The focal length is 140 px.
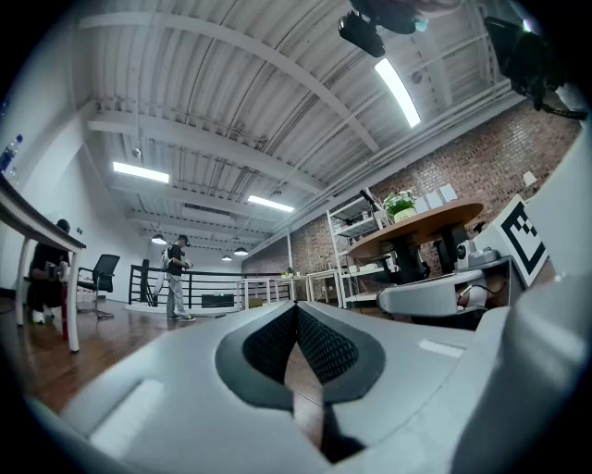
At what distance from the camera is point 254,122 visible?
192.4cm

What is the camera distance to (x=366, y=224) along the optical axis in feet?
8.144

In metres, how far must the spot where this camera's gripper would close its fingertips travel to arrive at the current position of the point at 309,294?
3.870

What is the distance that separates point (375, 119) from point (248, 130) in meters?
2.274

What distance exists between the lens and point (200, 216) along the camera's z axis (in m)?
3.754

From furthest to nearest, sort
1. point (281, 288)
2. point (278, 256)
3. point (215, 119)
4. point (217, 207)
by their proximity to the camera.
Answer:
point (278, 256)
point (281, 288)
point (217, 207)
point (215, 119)

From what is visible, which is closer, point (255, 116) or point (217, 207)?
point (255, 116)

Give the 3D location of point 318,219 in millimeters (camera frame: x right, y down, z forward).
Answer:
(691, -398, 4052)

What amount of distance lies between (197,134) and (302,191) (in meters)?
2.819

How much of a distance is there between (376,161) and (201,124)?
3.304 m

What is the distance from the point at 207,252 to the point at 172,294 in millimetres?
4329

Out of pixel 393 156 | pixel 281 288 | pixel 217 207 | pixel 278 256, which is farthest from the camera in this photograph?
pixel 278 256

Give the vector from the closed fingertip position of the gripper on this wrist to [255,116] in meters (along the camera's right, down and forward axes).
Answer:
(-0.646, -1.953, 1.709)

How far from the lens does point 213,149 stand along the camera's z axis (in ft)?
6.197

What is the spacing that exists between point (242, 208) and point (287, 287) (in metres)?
2.914

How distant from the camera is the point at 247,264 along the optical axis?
719.4 centimetres

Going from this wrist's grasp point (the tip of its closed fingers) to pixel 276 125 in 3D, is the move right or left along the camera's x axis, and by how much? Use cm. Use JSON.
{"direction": "left", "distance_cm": 33.5}

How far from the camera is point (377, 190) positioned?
106.56 inches

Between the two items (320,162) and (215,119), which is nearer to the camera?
(215,119)

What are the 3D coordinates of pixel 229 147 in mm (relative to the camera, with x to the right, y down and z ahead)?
(-1125, -1479, 2052)

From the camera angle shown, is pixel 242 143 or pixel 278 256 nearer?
pixel 242 143

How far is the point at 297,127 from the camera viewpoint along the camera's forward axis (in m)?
2.098

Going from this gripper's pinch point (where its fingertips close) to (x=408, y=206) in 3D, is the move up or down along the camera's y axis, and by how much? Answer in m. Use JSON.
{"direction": "up", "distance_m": 0.187}

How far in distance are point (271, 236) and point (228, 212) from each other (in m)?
2.378

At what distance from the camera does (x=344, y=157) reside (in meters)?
2.789

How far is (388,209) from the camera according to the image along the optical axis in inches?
26.38

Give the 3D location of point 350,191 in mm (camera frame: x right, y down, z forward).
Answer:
(1398, -1076, 3333)
